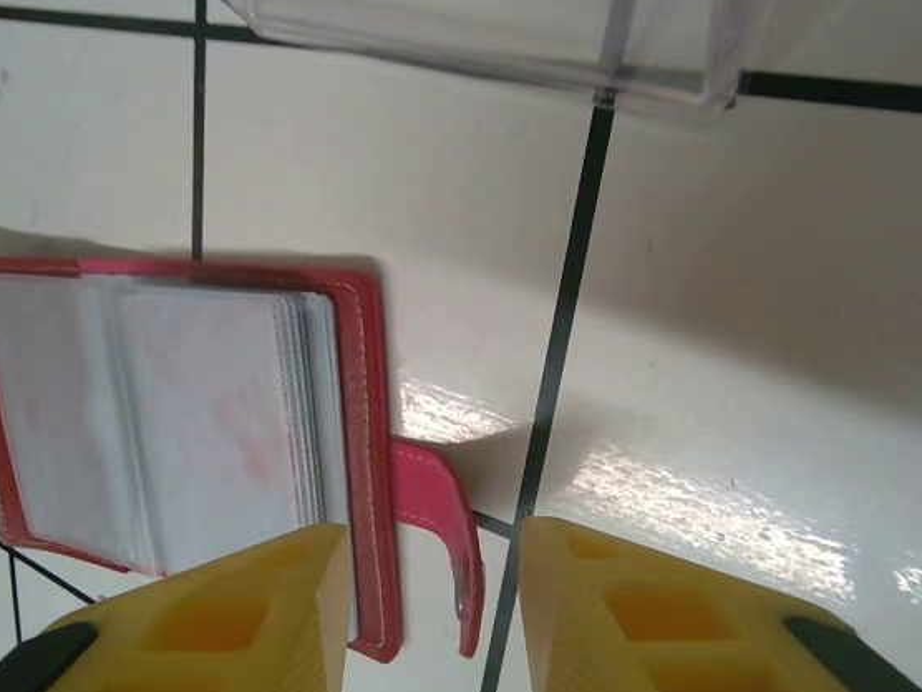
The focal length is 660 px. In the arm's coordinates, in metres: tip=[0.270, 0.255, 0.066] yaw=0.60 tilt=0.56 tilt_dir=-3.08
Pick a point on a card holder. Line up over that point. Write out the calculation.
Card holder: at (156, 422)
Where the gripper would land: (549, 430)
Gap right in the image ≈ -0.112 m
Gap up in the image ≈ -0.013 m
Image right, in the arm's axes = (cos(yaw), sin(yaw)) = (cos(0.60), sin(0.60)) = (0.825, 0.565)
Image up, in the arm's axes = (-sin(yaw), cos(yaw)) = (-0.565, 0.825)
Move = gap right · image right + gap up · image up = -0.112 · (0.825, 0.565) + (-0.013) · (-0.565, 0.825) = (-0.085, -0.074) m
Target = tip + move = (0.270, 0.255) + (-0.085, -0.074) = (0.185, 0.181) m
Length of the move = √((-0.085)² + (-0.074)²) = 0.113 m
Lined up already (within 0.02 m)? 0.113 ≥ 0.02, so no
